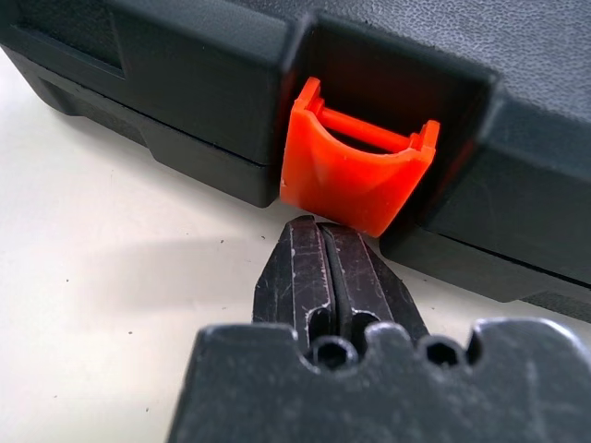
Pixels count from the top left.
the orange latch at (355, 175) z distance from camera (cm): 6.8
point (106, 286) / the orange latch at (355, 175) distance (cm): 7.1
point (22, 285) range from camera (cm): 9.2
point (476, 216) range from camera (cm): 7.0
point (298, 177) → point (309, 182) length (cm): 0.3
